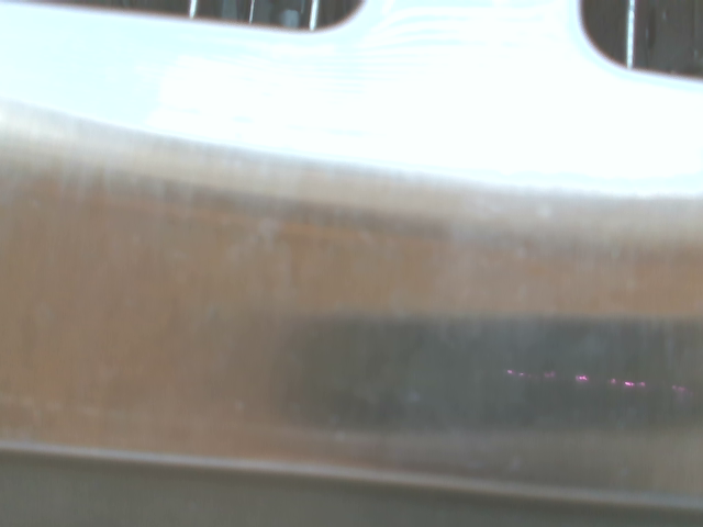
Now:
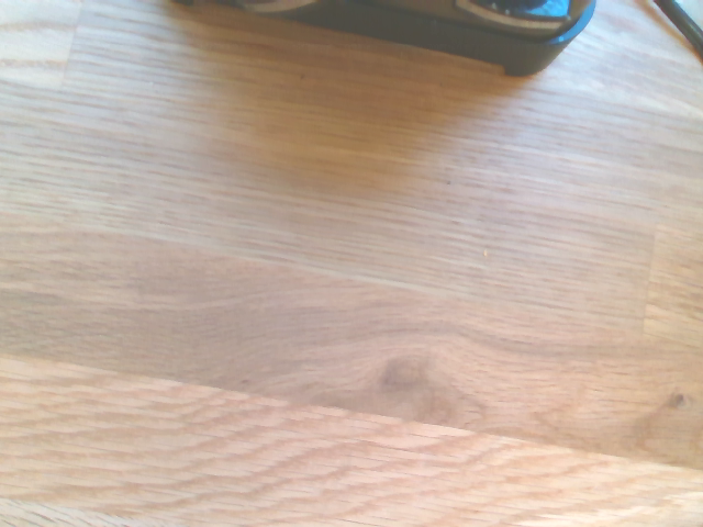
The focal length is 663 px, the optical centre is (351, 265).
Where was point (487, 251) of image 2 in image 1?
out of view
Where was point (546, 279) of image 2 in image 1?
out of view
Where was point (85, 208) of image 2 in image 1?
out of view
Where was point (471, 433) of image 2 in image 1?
out of view
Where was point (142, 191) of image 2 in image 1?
out of view
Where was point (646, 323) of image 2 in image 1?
out of view
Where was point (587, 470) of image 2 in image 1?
out of view
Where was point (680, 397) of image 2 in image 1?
out of view
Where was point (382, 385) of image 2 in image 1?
out of view
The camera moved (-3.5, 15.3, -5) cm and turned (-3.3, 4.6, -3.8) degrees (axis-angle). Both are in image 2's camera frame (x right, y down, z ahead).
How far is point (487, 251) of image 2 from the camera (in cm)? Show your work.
Match in image 1: out of view, so can't triangulate
Depth ~ 27.3 cm
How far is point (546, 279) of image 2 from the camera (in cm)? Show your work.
Match in image 1: out of view, so can't triangulate
Depth ~ 27.6 cm
